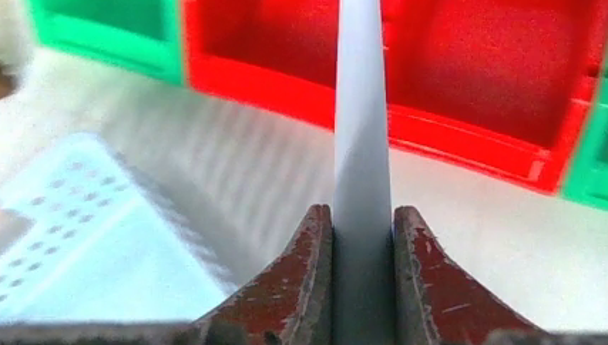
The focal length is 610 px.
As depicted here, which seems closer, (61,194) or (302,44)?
(61,194)

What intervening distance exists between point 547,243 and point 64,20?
346mm

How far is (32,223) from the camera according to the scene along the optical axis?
0.377 metres

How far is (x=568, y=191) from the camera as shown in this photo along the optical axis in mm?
330

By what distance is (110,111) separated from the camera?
453 millimetres

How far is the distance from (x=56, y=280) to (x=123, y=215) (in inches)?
2.37

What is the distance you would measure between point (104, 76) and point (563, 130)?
0.323 m

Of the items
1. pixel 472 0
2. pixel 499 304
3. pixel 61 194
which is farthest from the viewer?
pixel 472 0

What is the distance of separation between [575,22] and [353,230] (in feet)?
1.066

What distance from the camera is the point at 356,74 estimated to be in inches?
5.21

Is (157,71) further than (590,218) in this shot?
Yes

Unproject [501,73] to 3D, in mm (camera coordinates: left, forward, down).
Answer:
(-129, 385, -64)

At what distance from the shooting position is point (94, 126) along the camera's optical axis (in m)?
0.453

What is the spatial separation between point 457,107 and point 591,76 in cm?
9.8

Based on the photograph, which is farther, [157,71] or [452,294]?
[157,71]

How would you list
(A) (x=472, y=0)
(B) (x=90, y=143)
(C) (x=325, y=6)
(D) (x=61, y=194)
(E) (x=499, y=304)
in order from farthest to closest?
(C) (x=325, y=6) → (A) (x=472, y=0) → (D) (x=61, y=194) → (B) (x=90, y=143) → (E) (x=499, y=304)

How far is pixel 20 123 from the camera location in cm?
46.8

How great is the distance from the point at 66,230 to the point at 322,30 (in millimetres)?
212

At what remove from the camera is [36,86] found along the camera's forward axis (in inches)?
18.64

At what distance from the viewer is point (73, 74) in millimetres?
469

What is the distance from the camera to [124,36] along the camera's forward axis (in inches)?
16.22

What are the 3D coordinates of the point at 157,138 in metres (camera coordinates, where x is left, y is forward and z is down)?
(0.101, 0.438, -0.024)

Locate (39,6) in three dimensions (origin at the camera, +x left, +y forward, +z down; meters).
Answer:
(0.176, 0.424, -0.111)
